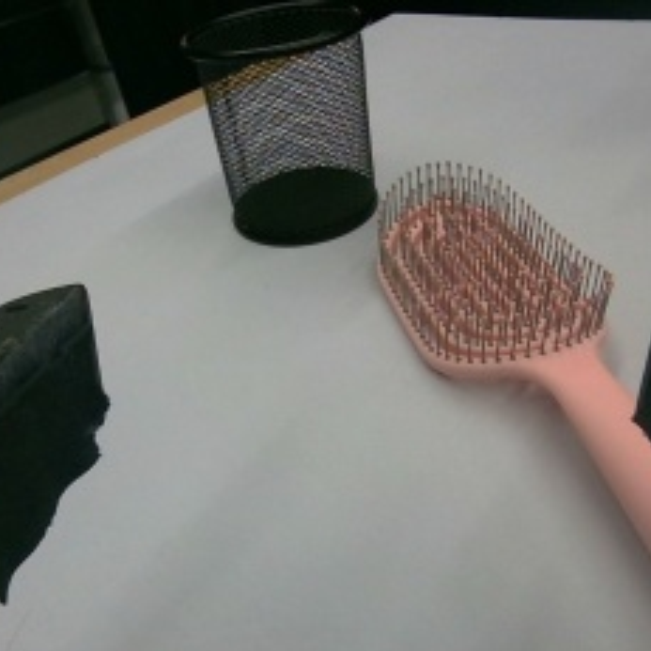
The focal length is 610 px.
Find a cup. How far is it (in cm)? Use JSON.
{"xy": [274, 54], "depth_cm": 26.3}
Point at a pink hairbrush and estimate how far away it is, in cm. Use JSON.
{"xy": [497, 291], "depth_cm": 25.3}
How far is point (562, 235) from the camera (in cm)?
30.3
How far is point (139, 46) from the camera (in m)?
1.795
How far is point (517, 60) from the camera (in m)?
0.519
